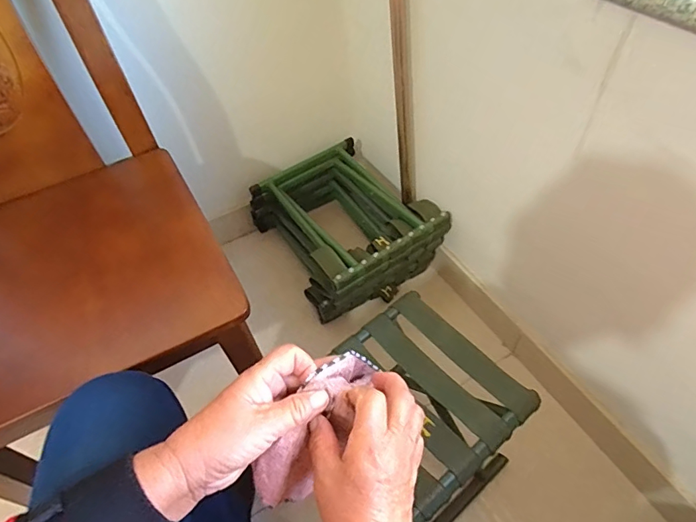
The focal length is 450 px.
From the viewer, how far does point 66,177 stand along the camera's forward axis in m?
0.792

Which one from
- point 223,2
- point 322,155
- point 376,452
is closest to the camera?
point 376,452

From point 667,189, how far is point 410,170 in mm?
541

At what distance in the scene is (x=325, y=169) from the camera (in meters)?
1.191

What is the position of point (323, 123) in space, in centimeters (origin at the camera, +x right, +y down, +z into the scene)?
(-6.3, -35.9, 118.3)

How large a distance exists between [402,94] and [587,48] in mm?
405

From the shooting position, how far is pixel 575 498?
31.52 inches

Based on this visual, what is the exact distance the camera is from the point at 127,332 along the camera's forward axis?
22.93 inches

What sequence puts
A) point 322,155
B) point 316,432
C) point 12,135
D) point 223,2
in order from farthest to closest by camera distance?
1. point 322,155
2. point 223,2
3. point 12,135
4. point 316,432

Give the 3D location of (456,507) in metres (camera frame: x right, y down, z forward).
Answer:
(0.190, 0.433, 0.795)

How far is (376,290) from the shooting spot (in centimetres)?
106.0

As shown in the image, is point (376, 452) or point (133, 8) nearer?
point (376, 452)

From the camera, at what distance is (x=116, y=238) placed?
2.309 feet

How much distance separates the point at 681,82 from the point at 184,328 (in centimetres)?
64.0

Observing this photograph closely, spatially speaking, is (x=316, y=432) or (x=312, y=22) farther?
(x=312, y=22)

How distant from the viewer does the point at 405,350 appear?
723 millimetres

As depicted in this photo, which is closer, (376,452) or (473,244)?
(376,452)

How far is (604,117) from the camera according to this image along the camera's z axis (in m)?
0.577

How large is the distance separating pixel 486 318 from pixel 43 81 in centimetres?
97.2

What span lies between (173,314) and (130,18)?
2.051 feet

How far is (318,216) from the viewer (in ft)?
4.146

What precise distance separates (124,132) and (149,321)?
395mm

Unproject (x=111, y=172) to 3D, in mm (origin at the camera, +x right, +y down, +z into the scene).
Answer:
(-420, -157, 806)
